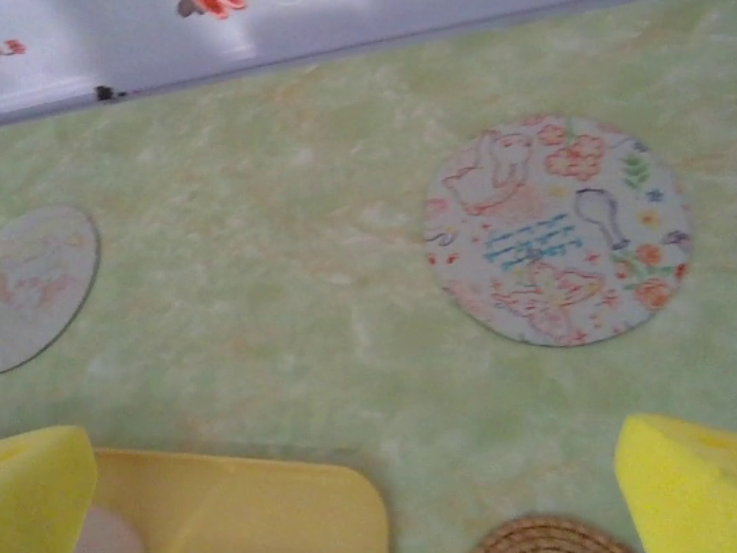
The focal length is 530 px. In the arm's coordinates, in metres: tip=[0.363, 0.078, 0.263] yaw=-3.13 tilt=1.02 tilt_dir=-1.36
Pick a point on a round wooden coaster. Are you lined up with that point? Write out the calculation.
Round wooden coaster: at (534, 538)
Where the gripper would land if lowered vertically: (497, 524)
Error right in the image ≈ 0.019 m
Error up in the image ≈ -0.007 m
Image right, in the arm's axes = (cos(yaw), sin(yaw)) = (cos(-3.13), sin(-3.13)) = (-1.000, -0.012)
Image up, in the arm's axes = (-sin(yaw), cos(yaw)) = (0.012, -1.000)
Move = error right × image right + error up × image up = 0.019 × (-1.000, -0.012) + (-0.007) × (0.012, -1.000) = (-0.019, 0.007) m
Goal = tip + move = (0.363, 0.078) + (-0.019, 0.007) = (0.344, 0.085) m
Length of the move = √((-0.019)² + 0.007²) = 0.02025 m
Lined up (within 0.02 m)? 0.02025 ≥ 0.02, so no
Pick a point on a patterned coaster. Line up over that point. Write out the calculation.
Patterned coaster: at (559, 230)
Where the gripper would land if lowered vertically: (497, 524)
Error right in the image ≈ 0.071 m
Error up in the image ≈ 0.176 m
Image right, in the arm's axes = (cos(yaw), sin(yaw)) = (cos(-3.13), sin(-3.13)) = (-1.000, -0.012)
Image up, in the arm's axes = (-sin(yaw), cos(yaw)) = (0.012, -1.000)
Move = error right × image right + error up × image up = 0.071 × (-1.000, -0.012) + 0.176 × (0.012, -1.000) = (-0.069, -0.177) m
Goal = tip + move = (0.363, 0.078) + (-0.069, -0.177) = (0.294, -0.099) m
Length of the move = √((-0.069)² + (-0.177)²) = 0.190 m
Already lined up (within 0.02 m)? 0.190 ≥ 0.02, so no
